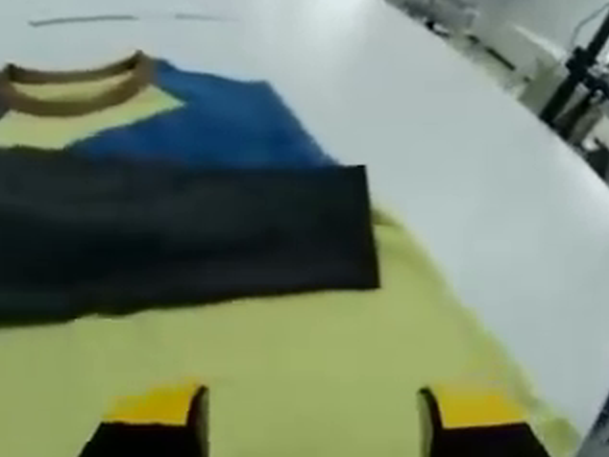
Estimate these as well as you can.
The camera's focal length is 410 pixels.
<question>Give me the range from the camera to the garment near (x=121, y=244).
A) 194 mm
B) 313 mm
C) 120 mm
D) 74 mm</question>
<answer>A) 194 mm</answer>
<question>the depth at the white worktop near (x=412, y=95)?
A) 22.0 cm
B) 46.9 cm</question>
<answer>B) 46.9 cm</answer>
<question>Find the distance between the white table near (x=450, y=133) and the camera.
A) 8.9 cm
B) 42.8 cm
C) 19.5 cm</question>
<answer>B) 42.8 cm</answer>
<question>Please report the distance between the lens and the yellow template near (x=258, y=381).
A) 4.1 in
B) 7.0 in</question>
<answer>B) 7.0 in</answer>
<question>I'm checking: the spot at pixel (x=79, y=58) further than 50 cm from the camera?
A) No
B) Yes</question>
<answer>A) No</answer>
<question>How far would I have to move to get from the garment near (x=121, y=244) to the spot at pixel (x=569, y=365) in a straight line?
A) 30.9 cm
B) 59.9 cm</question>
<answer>A) 30.9 cm</answer>
